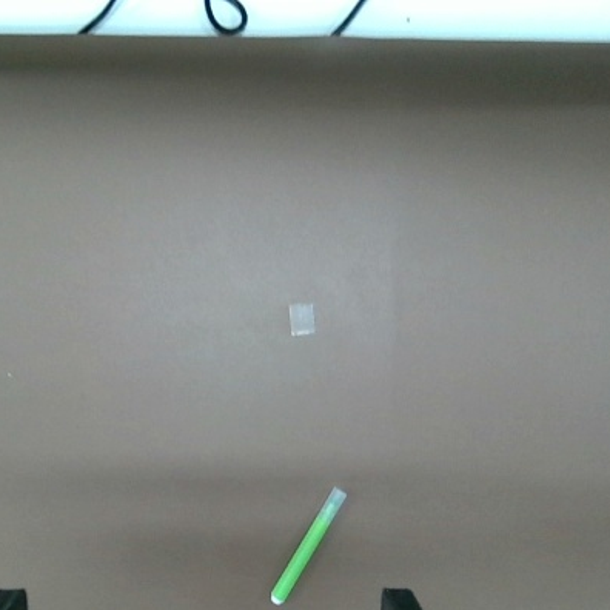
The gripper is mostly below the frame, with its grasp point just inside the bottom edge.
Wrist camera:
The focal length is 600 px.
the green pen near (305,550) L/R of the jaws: Right.
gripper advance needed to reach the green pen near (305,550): 0.42 metres.
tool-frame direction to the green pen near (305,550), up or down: Down.
